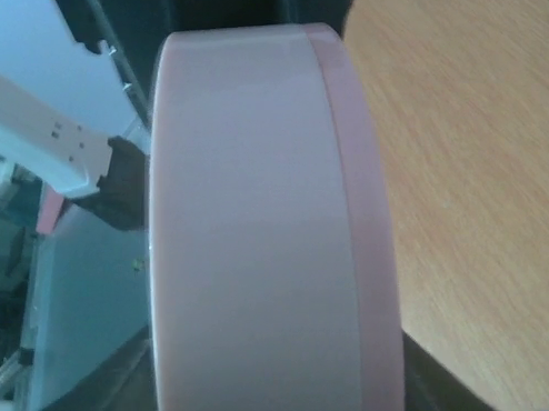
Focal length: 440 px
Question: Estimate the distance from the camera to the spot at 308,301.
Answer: 6.4 centimetres

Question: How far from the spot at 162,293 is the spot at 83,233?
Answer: 82.8 centimetres

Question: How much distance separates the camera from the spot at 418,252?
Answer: 32.8 centimetres

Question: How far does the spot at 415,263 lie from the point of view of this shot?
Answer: 32.7 centimetres

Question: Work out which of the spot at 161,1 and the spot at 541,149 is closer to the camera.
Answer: the spot at 161,1

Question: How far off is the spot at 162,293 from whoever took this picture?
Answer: 6.4 centimetres

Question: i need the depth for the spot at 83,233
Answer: 81.7 centimetres

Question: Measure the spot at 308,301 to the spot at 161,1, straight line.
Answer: 9.0 centimetres

